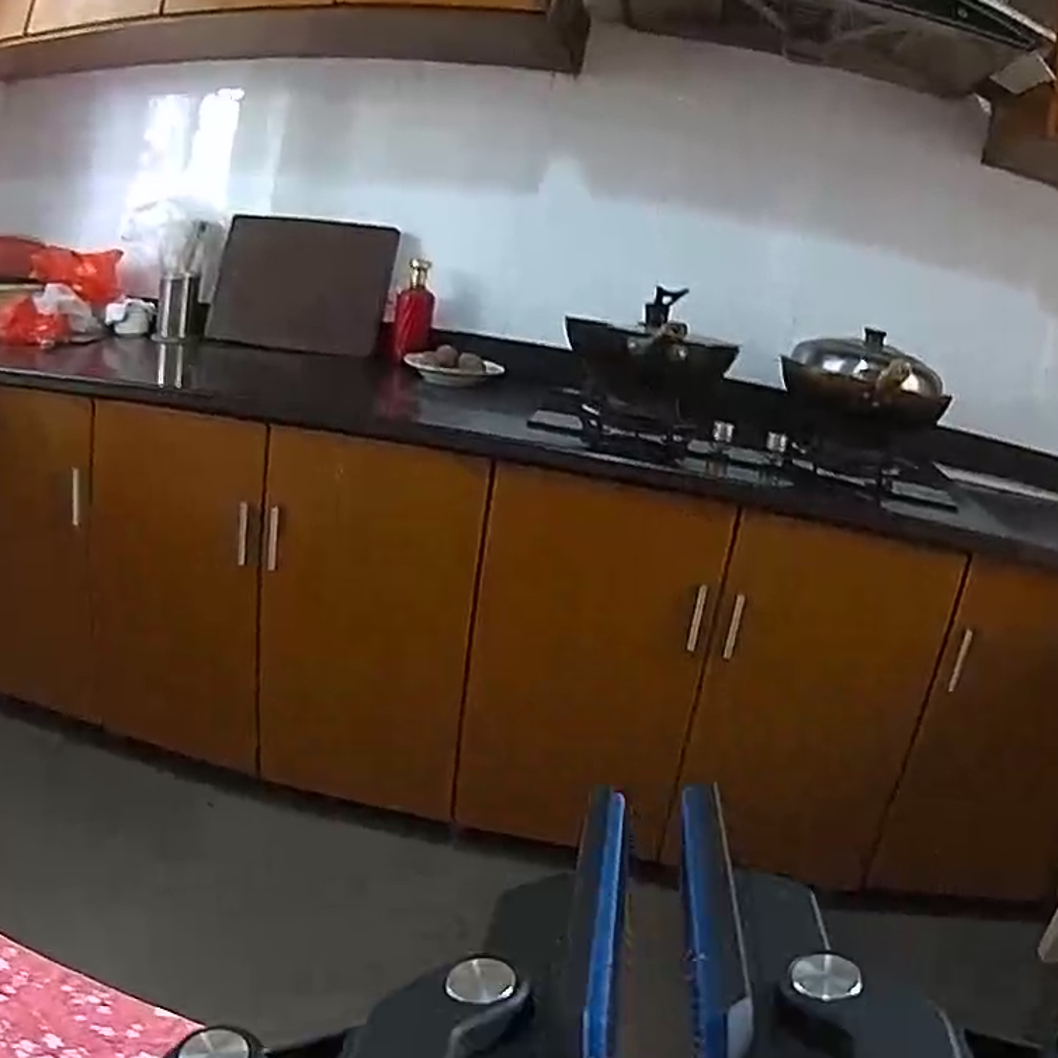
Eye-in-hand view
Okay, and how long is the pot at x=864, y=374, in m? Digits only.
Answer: 0.28
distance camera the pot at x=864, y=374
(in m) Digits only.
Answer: 1.42
